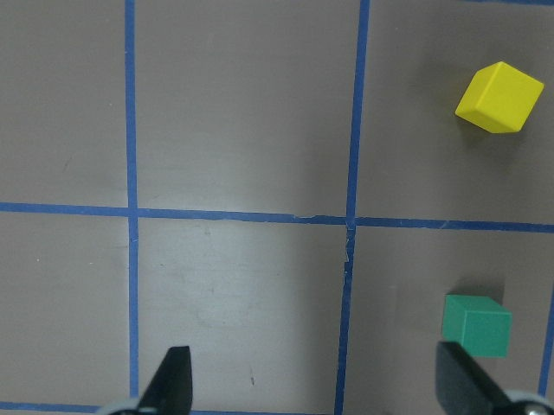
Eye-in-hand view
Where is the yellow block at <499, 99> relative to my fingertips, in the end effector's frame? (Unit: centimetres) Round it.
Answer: 19 cm right, then 14 cm up, then 24 cm forward
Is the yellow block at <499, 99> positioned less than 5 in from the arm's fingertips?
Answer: no
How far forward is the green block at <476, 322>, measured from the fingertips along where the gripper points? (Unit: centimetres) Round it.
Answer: 24 cm
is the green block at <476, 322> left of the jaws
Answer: no
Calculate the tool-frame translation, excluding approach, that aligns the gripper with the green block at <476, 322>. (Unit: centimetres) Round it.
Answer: 19 cm right, then 9 cm down
